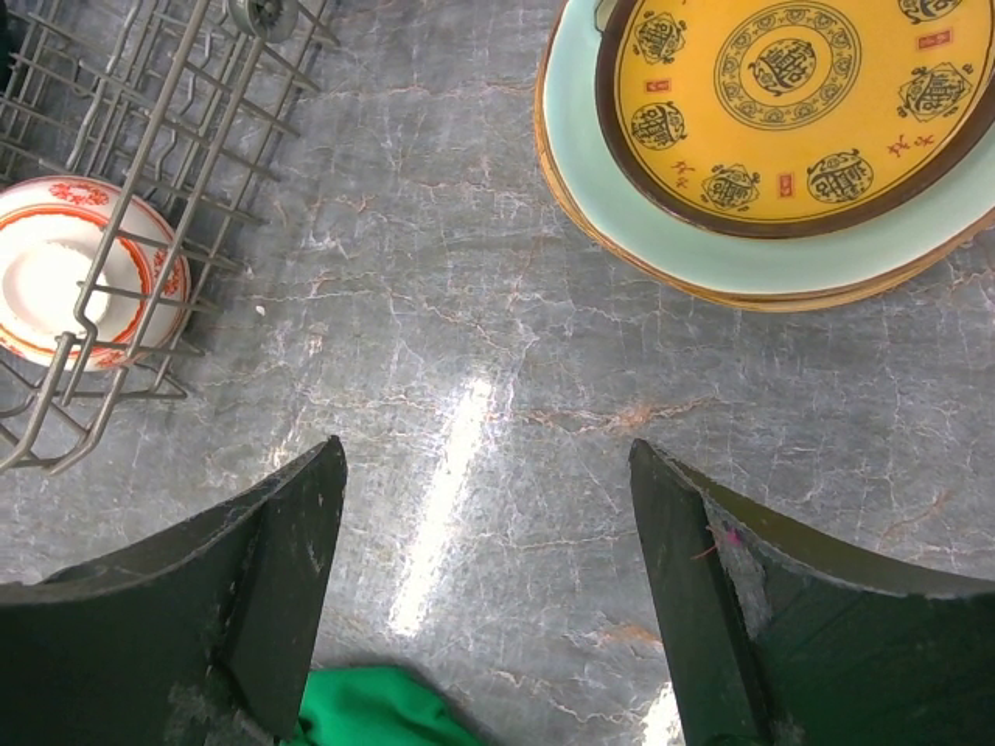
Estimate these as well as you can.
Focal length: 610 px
**In this image, how far are the gripper's fingertips from the cream plate seen at (712, 263) (meters)? A rough figure will do.**
0.15

**The yellow-patterned plate seen at (768, 120) — how far ahead of the fingertips along the approach axis (meters)? A rough figure will do.**
0.16

**Does the bowl seen at (56, 216) lie closer than 0.41 m to the tips of the claw?**
yes

**L/R offset to the yellow-patterned plate seen at (768, 120) from the tips (meters)? A rough figure will do. Count left as positive.**
-0.12

